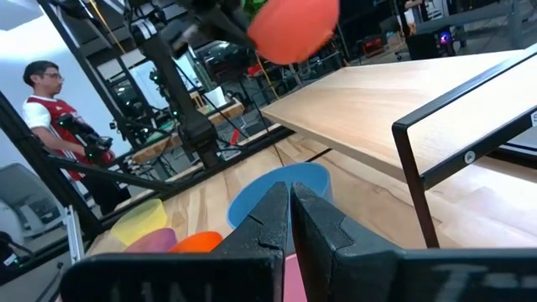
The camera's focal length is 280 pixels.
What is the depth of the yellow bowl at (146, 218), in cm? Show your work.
Actual size ~ 11.7 cm
Edges: (114, 235), (163, 209)
Size in the image = sqrt((163 - 114)**2 + (235 - 209)**2) = 55 px
Depth = focal length * actual size / size in the image = 280 * 11.7 / 55 = 59.6 cm
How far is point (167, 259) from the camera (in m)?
0.03
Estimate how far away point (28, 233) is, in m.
2.62
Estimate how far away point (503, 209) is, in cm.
28.1
